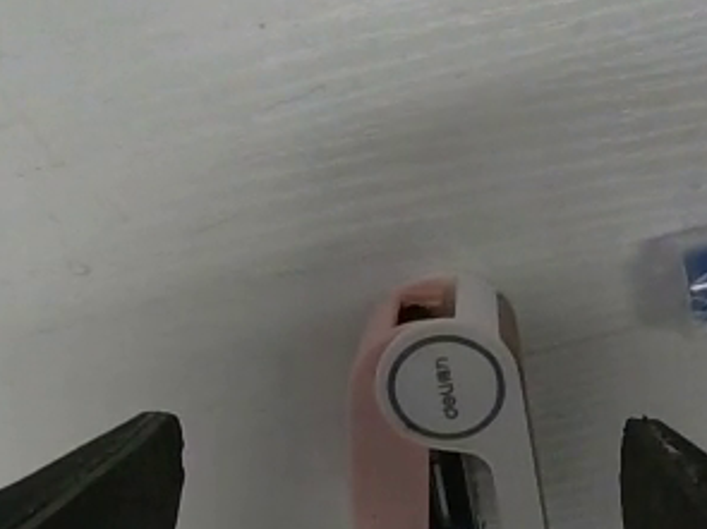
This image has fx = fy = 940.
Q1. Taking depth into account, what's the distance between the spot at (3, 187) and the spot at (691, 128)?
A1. 13.2 cm

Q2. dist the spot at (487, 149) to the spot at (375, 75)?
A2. 2.5 cm

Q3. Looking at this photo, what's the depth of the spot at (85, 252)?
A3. 19.3 cm

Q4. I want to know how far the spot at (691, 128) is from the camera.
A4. 17.2 cm

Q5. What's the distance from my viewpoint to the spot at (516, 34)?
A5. 17.0 cm

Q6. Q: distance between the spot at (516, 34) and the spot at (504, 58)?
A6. 0.5 cm

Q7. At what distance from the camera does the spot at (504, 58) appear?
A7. 17.2 cm

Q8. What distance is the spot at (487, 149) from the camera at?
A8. 17.8 cm

